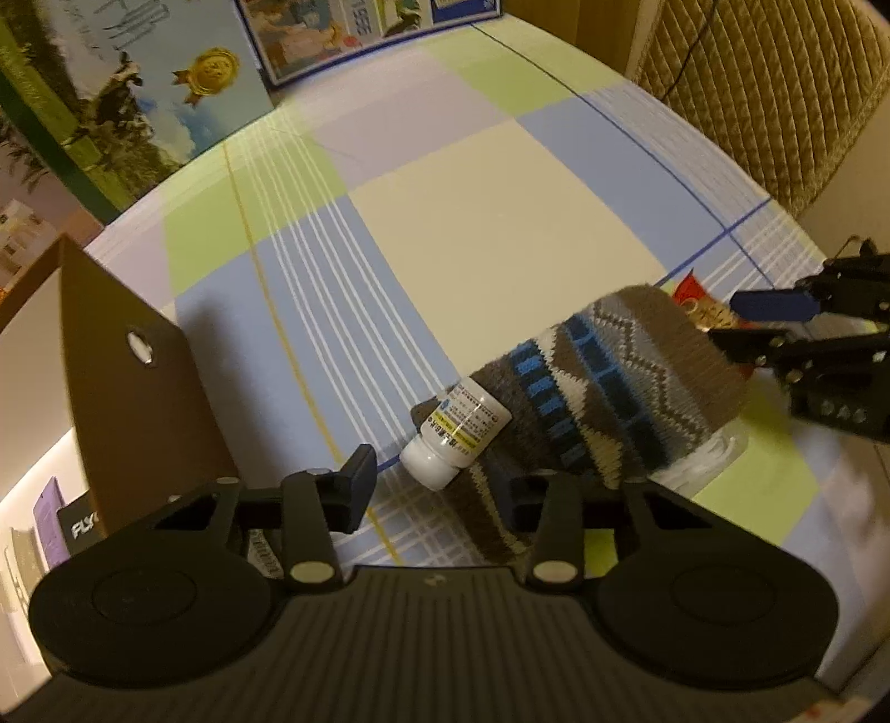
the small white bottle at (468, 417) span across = 26 millimeters
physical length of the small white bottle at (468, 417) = 46 millimeters
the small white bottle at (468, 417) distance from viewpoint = 164 millimeters
